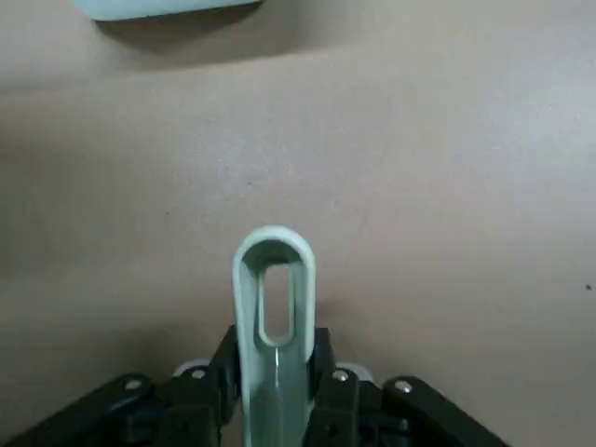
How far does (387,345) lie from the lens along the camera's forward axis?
22.6 cm

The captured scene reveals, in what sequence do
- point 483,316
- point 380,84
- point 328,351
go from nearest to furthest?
point 328,351 < point 483,316 < point 380,84

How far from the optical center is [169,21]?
25.6 cm

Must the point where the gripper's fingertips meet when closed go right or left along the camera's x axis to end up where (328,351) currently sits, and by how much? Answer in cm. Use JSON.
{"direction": "right", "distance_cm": 1.8}

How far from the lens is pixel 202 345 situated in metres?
0.23

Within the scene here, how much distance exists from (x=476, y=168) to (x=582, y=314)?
0.373 feet

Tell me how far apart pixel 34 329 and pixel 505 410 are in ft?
0.99

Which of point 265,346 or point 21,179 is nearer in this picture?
point 265,346

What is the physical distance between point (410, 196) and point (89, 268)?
0.21 m

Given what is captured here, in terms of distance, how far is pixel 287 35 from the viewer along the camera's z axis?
0.25 metres

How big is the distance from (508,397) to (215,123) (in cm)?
25.8

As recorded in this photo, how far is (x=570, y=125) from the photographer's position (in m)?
0.24

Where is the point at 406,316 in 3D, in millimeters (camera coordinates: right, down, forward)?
(68, 55, 228)

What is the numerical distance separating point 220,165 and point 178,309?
3.86 inches

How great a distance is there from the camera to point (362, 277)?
232 mm

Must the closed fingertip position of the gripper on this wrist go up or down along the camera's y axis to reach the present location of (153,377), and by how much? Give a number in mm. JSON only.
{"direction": "down", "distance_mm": 43}

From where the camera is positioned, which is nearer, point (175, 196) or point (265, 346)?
point (265, 346)

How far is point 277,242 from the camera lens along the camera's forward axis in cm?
13.1

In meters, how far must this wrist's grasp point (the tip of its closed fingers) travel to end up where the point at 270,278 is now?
0.08

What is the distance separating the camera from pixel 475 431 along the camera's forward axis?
0.08m

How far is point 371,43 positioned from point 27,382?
31.9 cm

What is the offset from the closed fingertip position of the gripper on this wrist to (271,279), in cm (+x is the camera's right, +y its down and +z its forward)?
(-1.0, -1.8, 7.5)

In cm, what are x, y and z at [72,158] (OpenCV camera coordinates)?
(-15.5, -4.8, 24.4)

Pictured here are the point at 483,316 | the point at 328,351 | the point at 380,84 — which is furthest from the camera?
the point at 380,84

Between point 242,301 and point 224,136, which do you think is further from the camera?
point 224,136

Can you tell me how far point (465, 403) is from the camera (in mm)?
221

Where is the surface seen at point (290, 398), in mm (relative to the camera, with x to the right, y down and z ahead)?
(-4, 67, 143)
